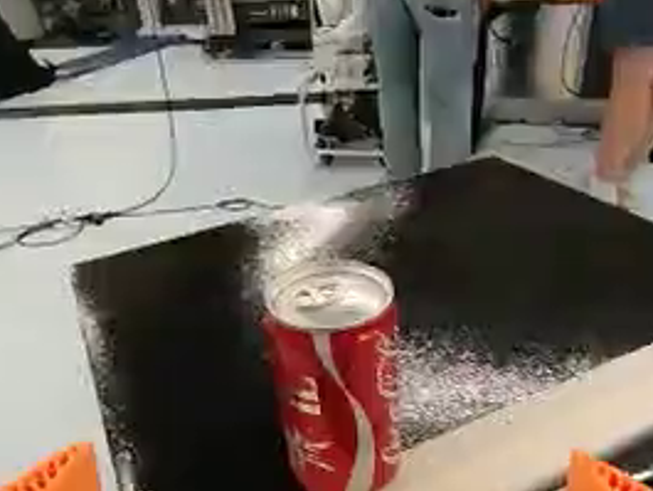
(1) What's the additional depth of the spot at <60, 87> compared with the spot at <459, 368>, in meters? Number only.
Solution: 5.13
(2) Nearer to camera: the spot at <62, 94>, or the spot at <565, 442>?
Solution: spot at <565, 442>
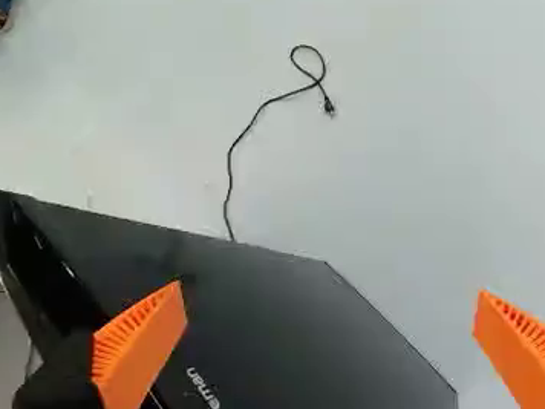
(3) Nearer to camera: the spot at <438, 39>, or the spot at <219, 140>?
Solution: spot at <438, 39>
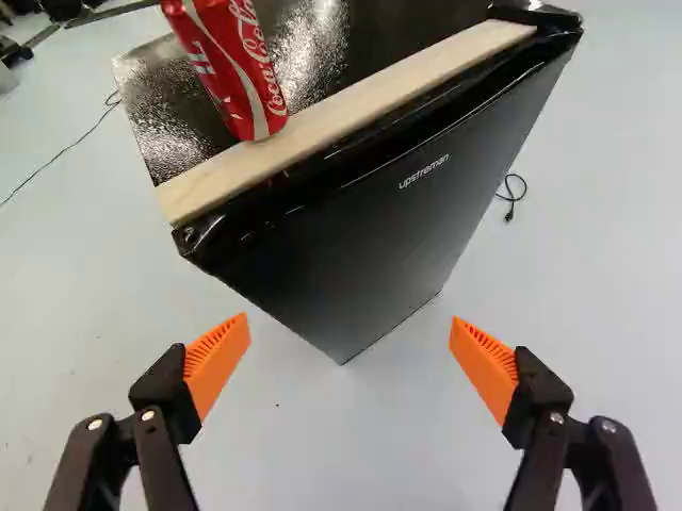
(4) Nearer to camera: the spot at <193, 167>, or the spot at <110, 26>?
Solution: spot at <193, 167>
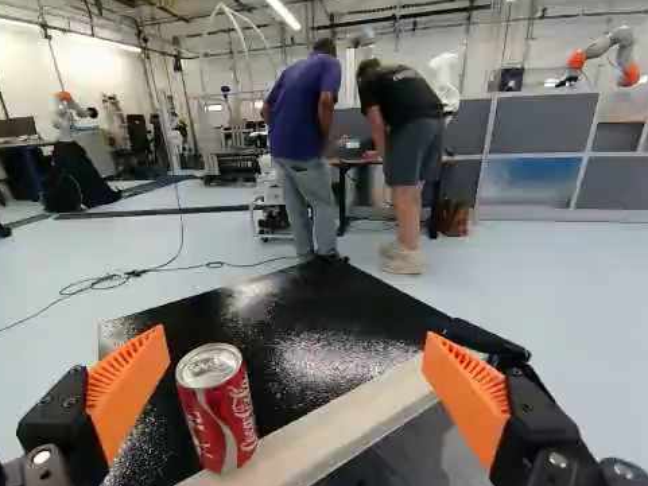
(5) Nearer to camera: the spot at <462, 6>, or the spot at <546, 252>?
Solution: spot at <546, 252>
